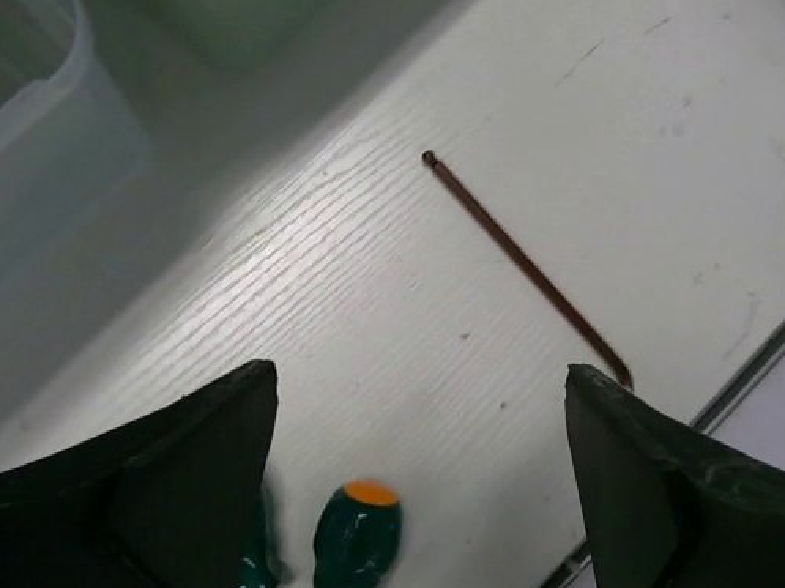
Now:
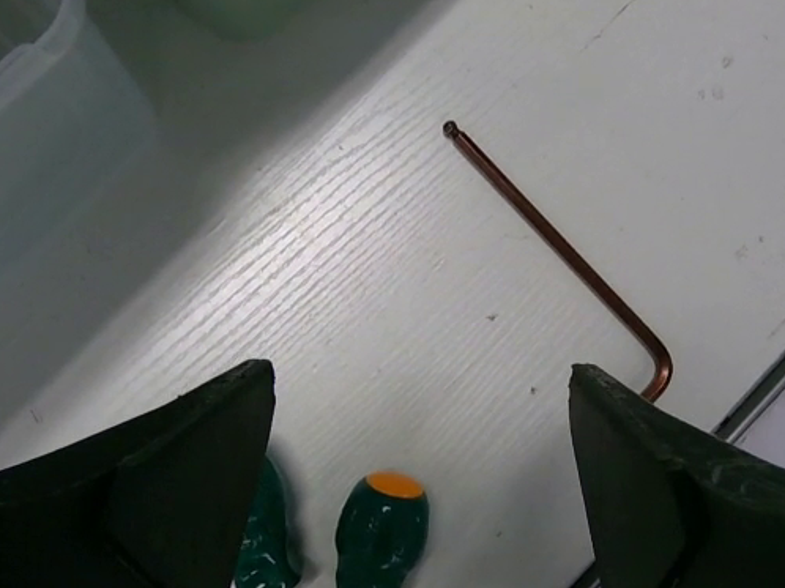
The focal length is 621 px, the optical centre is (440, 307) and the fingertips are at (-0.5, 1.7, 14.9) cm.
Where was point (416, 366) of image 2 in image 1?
[393, 381]
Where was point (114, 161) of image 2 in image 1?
[108, 182]
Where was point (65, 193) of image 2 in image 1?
[61, 212]
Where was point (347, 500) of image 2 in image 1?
[325, 507]
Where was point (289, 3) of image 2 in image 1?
[279, 36]
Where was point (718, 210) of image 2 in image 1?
[677, 239]
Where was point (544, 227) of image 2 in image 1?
[515, 252]
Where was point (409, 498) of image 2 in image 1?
[383, 506]
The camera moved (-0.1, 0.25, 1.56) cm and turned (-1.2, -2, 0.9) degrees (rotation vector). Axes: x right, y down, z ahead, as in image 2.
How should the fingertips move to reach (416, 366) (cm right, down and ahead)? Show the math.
In image 1: (393, 381)
Lens distortion: small
With the camera's turn undone = (393, 381) rotated by (1.2, 2, -0.9) degrees = (416, 368)
Parallax in y = 368 − 366 = 2 px, too small to triangulate
Depth ≈ 25.5 cm
Right of the camera = (x − centre x) × depth / focal length = (416 − 440) × 25.5 / 621 = -1.0 cm
Down from the camera = (y − centre y) × depth / focal length = (366 − 307) × 25.5 / 621 = 2.4 cm
Offset = (right, down, depth) − fingertips = (-1.0, 2.4, 25.5) − (-0.5, 1.7, 14.9) = (-0.5, 0.7, 10.6) cm
Would closing now pinch that exact spot? no
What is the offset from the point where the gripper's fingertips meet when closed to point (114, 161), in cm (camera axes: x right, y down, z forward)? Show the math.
In image 1: (108, 182)
Lens distortion: small
With the camera's turn undone = (108, 182) rotated by (1.2, 2, -0.9) degrees = (132, 176)
Parallax in x = 132 − 114 = 18 px
Pixels from centre = 132 − 440 = -308 px
Depth = (focal length × move right − pixels from centre × move ahead) / parallax = (621 × (-0.1) − (-308) × 1.56) / 18 = (-62.1 − (-480.48)) / 18 = 418.38 / 18 = 23.2 cm
Right of the camera = (x − centre x) × depth / focal length = (114 − 440) × 23.2 / 621 = -12.2 cm
Down from the camera = (y − centre y) × depth / focal length = (161 − 307) × 23.2 / 621 = -5.5 cm
Offset = (right, down, depth) − fingertips = (-12.2, -5.5, 23.2) − (-0.5, 1.7, 14.9) = (-11.7, -7.2, 8.3) cm
Would closing now pinch that exact spot? no
